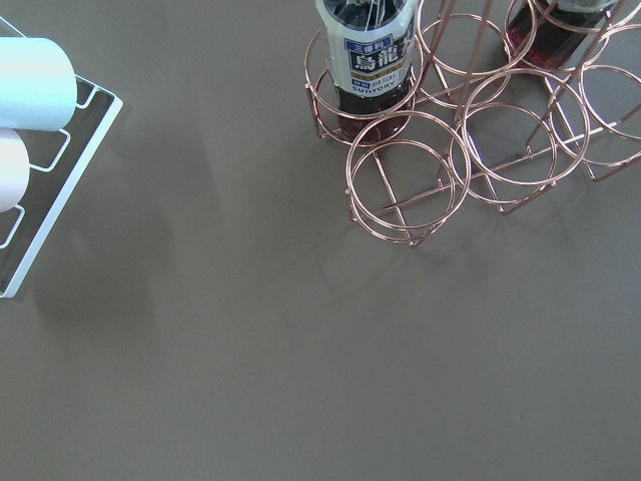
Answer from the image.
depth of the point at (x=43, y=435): 44.0 centimeters
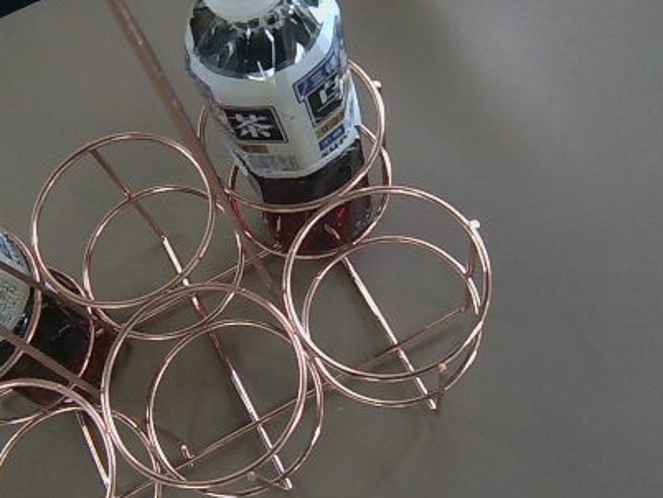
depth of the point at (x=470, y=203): 45.4 centimeters
